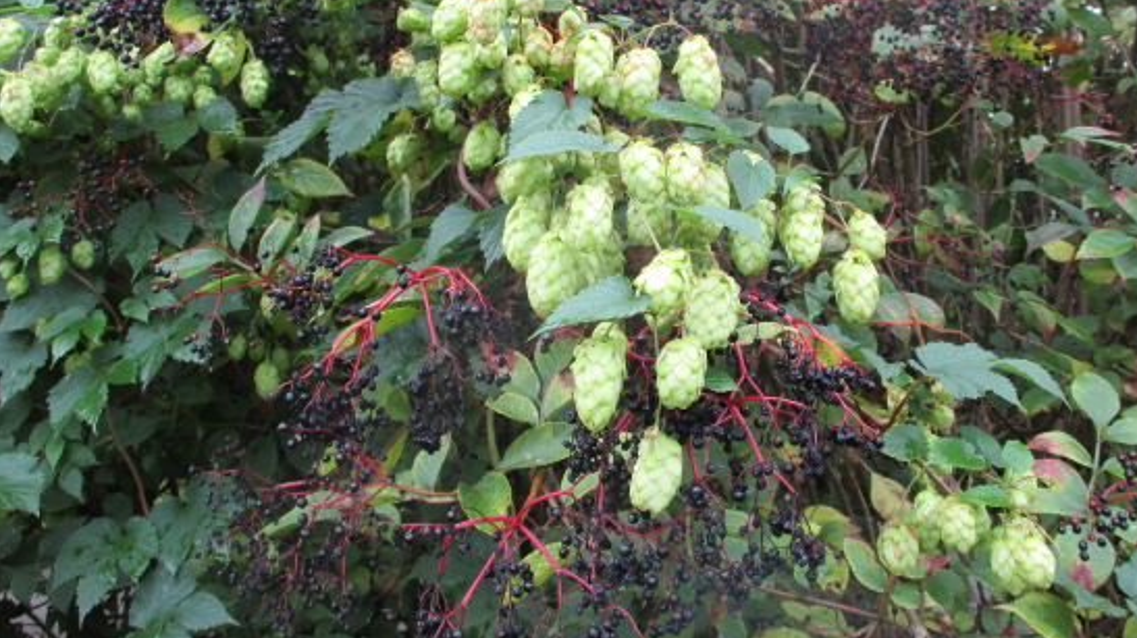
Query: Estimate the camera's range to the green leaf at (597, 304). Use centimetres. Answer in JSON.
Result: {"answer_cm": 36.2}
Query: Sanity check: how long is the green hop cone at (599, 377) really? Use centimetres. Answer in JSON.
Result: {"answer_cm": 3.9}
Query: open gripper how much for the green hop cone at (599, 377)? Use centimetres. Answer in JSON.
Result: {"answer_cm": 1.9}
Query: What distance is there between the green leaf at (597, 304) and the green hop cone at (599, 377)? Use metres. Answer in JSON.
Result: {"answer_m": 0.029}
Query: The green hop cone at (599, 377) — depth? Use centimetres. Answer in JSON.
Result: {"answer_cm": 37.5}
